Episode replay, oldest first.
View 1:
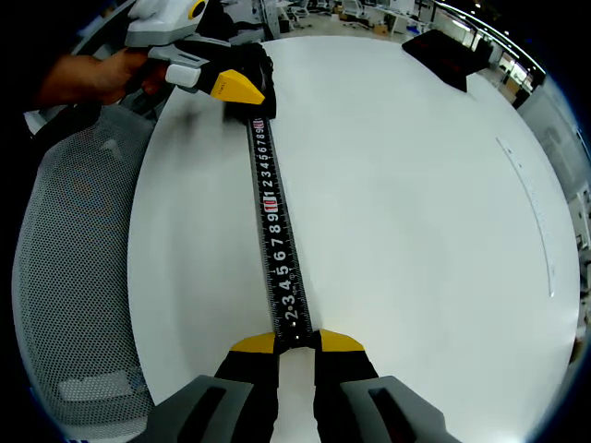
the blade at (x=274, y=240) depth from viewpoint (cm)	12.5
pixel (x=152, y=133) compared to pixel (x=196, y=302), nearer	pixel (x=196, y=302)
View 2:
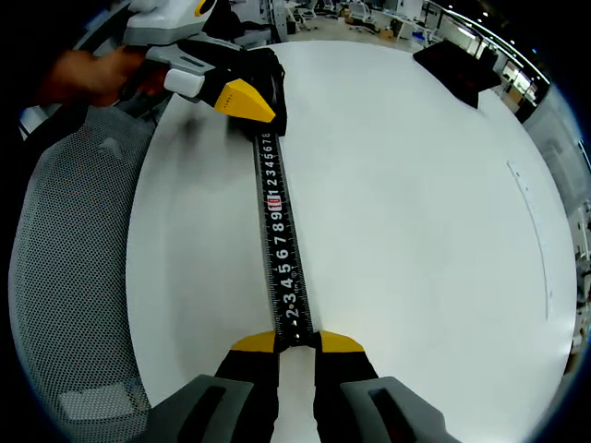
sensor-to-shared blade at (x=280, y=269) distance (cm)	12.0
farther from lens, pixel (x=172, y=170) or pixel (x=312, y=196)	pixel (x=172, y=170)
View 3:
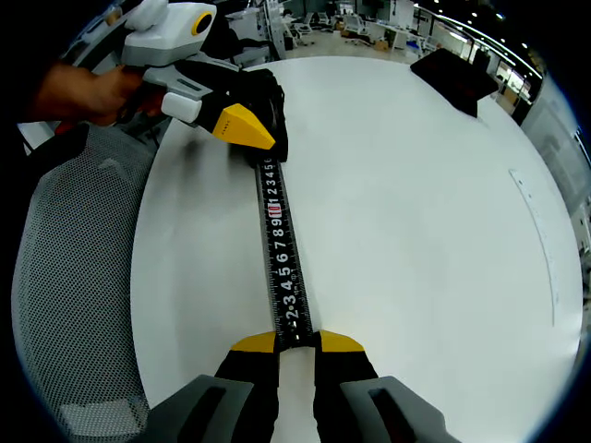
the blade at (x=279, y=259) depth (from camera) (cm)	12.4
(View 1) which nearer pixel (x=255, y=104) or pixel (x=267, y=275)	pixel (x=267, y=275)
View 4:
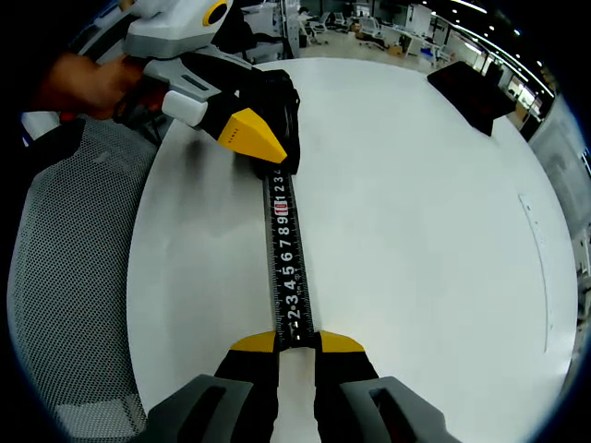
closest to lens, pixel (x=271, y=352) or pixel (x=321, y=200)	pixel (x=271, y=352)
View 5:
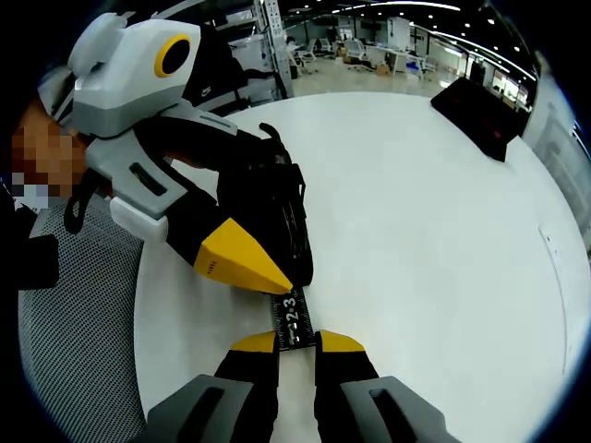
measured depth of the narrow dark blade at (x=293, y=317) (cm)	11.1
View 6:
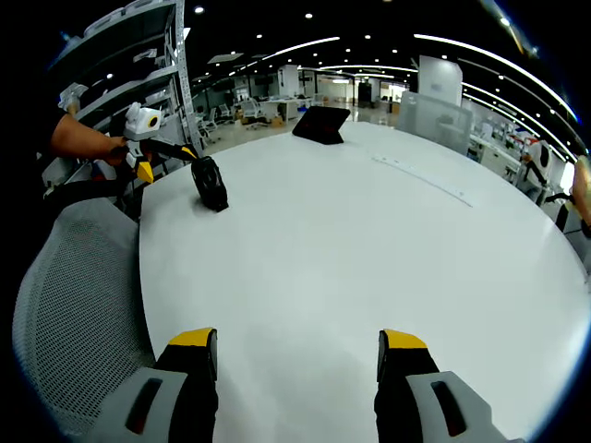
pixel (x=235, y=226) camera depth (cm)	29.4
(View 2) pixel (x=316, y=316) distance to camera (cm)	13.0
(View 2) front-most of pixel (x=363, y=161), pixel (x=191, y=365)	pixel (x=191, y=365)
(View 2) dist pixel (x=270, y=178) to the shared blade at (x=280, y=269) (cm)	6.9
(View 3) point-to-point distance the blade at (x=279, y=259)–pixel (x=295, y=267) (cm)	1.2
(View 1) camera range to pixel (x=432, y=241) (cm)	13.5
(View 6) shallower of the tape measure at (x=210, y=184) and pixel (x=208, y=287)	pixel (x=208, y=287)
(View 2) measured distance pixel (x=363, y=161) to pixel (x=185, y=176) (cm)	18.3
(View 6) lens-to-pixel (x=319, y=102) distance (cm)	440.8
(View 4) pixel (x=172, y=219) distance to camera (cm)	17.2
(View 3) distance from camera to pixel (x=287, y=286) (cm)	11.7
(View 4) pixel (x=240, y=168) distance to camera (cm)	19.0
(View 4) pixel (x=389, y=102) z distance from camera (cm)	23.0
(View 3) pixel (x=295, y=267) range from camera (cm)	12.3
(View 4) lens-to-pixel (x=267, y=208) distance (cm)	15.1
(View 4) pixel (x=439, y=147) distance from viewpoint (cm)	18.9
